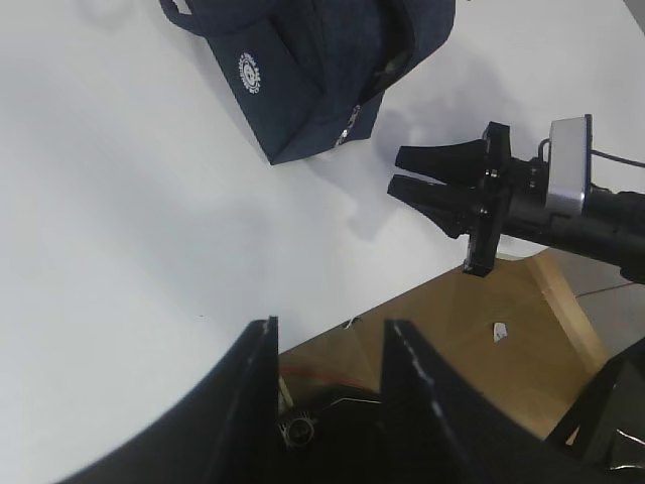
- What's farther from the viewpoint: the point at [225, 329] or the bag at [303, 71]?
- The point at [225, 329].
- If I'm looking through this camera, how far away is the point at [481, 223] (centimeters)?
- Approximately 35.9 centimetres.
- Nearer to camera: the point at [366, 378], or the point at [637, 18]?
- The point at [637, 18].
- Is the point at [347, 314] more remote from the camera than the point at [188, 459]? Return a boolean.
- True
- How far does the camera sit from the point at [639, 224] (centimeters)?
- Approximately 33.5 centimetres.
